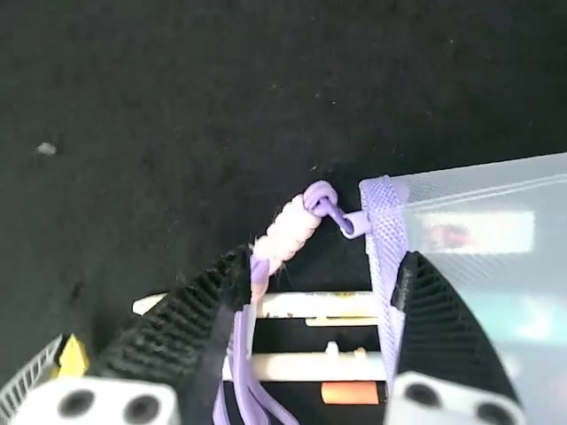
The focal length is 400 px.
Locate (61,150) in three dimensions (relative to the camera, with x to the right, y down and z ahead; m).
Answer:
(-0.111, -0.029, 0.206)

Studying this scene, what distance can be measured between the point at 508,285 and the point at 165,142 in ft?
0.533

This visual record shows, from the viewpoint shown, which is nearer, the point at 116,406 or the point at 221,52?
the point at 116,406

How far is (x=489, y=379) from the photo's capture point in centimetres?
8.0

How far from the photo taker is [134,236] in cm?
20.9

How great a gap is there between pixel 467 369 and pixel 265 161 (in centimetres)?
12.1

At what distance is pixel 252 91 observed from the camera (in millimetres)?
175

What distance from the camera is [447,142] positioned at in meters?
0.162

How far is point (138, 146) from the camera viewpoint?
19.5 centimetres

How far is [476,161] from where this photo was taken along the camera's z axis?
0.161 meters

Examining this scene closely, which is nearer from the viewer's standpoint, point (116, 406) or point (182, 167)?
point (116, 406)

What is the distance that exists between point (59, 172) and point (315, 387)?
172 mm

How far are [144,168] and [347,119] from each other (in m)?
0.100

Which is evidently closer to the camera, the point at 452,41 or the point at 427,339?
the point at 427,339

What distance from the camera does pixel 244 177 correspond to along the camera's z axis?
0.186 m

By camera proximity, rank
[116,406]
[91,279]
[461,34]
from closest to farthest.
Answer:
[116,406]
[461,34]
[91,279]

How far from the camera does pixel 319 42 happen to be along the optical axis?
6.46 inches

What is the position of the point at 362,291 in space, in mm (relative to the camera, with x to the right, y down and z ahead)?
(38, 38, 180)

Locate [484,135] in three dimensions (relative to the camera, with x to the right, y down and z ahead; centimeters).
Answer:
(8.1, -2.8, 15.8)

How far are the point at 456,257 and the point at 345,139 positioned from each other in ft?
0.220

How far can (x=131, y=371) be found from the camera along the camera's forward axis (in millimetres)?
83

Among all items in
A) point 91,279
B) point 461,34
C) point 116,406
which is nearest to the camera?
point 116,406

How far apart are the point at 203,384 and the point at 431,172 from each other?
12.1cm
